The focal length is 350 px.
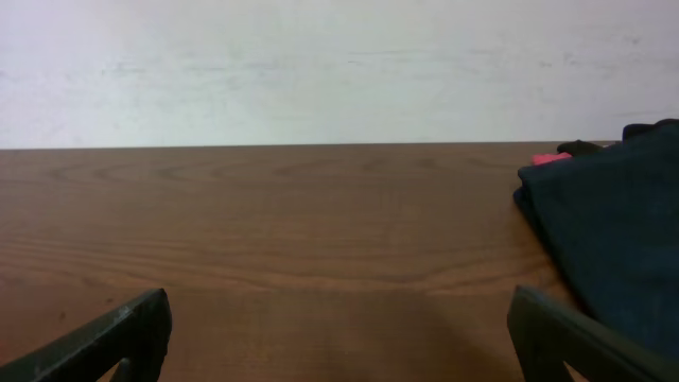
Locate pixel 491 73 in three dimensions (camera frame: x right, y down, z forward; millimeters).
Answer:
(244, -182, 537)

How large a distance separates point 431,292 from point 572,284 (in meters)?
0.118

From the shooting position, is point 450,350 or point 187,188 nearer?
point 450,350

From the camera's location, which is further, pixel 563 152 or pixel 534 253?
pixel 563 152

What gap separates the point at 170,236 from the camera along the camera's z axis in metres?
0.409

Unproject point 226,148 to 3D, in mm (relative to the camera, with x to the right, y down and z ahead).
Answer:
(-200, -76, 627)

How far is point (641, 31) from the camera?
19.35 inches

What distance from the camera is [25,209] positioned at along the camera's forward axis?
18.66 inches

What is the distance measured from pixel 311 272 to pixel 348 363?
0.104 meters

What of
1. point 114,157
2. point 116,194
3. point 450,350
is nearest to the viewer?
point 450,350

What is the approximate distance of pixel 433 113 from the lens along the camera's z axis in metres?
0.574

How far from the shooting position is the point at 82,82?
0.590 m

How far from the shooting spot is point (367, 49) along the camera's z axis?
53.0 centimetres

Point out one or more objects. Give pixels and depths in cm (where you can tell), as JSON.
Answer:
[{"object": "pink scrap", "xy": [550, 159]}, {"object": "clothes", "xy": [622, 233], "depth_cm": 30.4}]

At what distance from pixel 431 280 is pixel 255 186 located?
0.287 meters

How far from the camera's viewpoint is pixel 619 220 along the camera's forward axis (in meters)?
0.318

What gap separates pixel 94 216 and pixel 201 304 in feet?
0.804

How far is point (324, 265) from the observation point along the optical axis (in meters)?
0.355
